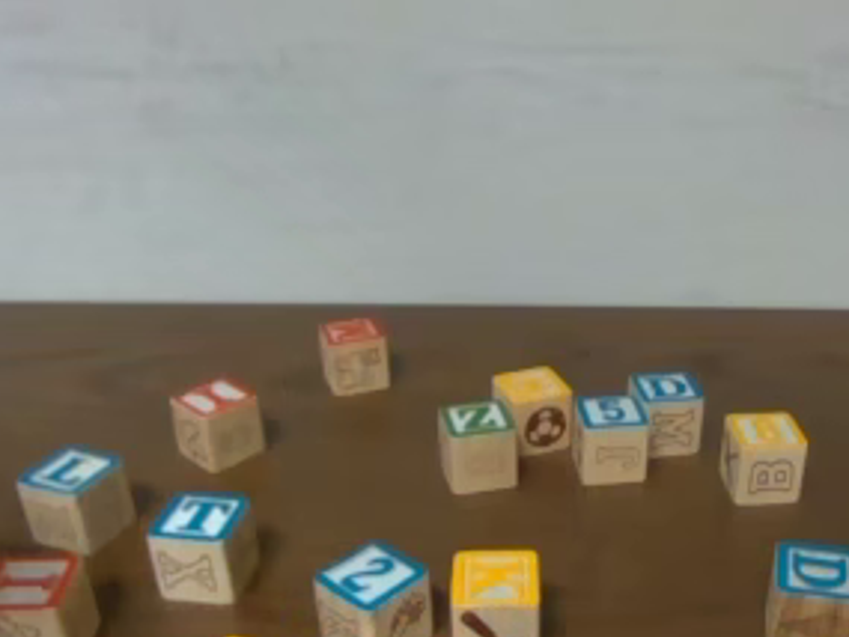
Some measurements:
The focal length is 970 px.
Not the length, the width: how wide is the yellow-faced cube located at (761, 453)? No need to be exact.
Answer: Somewhere near 0.04 meters.
